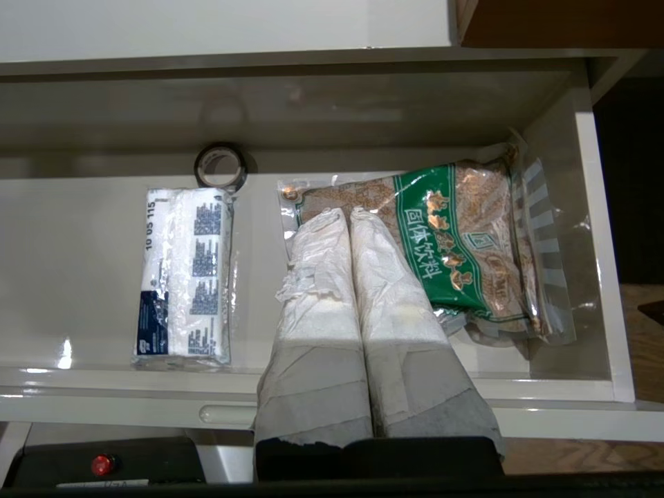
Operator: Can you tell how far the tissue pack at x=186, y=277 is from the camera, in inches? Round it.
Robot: 18 in
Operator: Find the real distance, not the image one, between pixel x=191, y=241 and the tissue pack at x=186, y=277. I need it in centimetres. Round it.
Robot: 4 cm
